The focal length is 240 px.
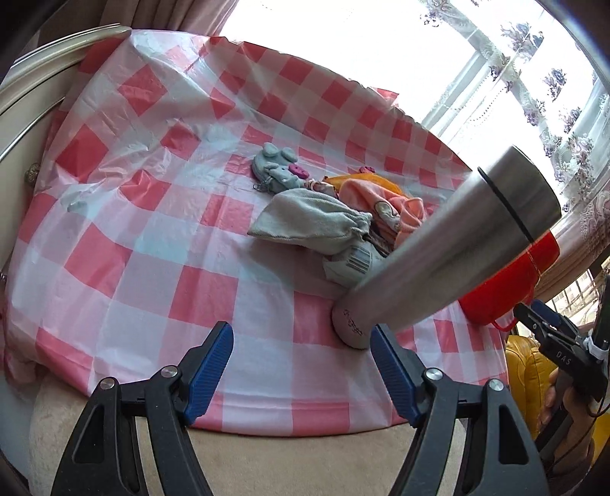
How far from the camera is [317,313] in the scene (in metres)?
0.232

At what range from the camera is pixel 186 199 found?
0.247m

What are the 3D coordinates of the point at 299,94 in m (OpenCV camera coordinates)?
(-0.003, -0.374, 0.423)

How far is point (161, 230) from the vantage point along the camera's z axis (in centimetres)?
21.0

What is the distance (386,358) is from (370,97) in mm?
570

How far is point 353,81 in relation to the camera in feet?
1.352

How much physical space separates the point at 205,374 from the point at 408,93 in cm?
75.1

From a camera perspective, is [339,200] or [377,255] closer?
[377,255]

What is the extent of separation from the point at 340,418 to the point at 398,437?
0.079 m

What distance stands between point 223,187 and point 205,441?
0.911ft

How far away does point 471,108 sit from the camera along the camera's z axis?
451 millimetres

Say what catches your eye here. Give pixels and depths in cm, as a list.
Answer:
- grey drawstring pouch (313,221): 21.7 cm
- blue-grey plush (276,171): 29.9 cm
- steel flask (446,251): 12.4 cm
- beige cushion (286,458): 13.9 cm

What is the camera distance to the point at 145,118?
207mm

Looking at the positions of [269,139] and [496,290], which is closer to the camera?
[496,290]

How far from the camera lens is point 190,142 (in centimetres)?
29.4

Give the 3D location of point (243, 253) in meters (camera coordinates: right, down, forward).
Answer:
(-0.059, -0.010, 0.238)

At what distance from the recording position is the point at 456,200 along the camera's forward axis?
0.118 meters

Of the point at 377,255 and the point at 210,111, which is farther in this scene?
the point at 210,111
